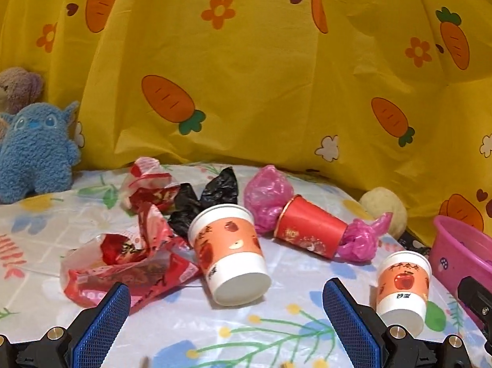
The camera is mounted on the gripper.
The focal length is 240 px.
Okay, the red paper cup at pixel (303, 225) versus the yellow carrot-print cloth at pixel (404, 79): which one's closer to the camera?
The red paper cup
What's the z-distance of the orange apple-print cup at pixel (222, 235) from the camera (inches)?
Around 8.5 in
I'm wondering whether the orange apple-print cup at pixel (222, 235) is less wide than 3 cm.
No
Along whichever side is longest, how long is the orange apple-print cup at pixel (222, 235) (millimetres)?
Around 98 mm
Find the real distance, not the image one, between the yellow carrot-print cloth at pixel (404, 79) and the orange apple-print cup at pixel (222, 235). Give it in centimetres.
Around 63.3 cm
